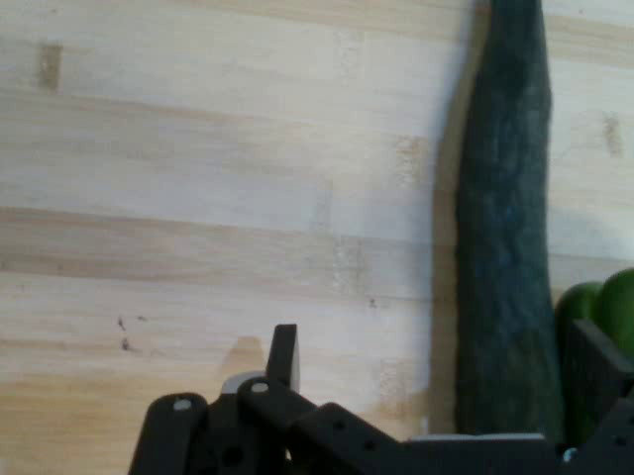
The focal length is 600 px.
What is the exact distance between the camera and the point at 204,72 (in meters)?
0.252

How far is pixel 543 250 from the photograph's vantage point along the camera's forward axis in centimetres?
22.5

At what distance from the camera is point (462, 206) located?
239mm

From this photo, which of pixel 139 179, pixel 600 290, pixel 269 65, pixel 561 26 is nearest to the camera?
pixel 600 290

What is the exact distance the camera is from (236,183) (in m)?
0.242

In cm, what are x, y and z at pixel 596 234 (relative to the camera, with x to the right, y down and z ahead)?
(12.2, -0.1, 26.4)

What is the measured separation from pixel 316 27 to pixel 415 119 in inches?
2.37

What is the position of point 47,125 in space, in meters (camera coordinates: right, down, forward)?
(-0.105, -0.044, 0.235)

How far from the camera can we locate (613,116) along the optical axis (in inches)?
11.08

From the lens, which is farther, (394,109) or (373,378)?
(394,109)

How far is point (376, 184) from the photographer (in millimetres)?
253

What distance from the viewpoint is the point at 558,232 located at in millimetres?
261

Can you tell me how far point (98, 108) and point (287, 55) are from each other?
3.22 inches

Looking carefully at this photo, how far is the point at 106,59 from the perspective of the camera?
0.246 metres

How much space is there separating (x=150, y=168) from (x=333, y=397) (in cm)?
11.4

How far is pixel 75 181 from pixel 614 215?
0.746ft

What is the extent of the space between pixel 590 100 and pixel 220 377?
0.685 ft

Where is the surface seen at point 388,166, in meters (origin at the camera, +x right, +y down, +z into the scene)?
(0.030, -0.030, 0.255)

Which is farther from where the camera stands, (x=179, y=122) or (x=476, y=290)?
(x=179, y=122)

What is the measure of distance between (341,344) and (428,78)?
0.126m

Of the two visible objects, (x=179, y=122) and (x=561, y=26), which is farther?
(x=561, y=26)

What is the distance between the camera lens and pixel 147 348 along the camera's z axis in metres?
0.220

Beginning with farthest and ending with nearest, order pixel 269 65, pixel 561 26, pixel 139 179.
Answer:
pixel 561 26
pixel 269 65
pixel 139 179
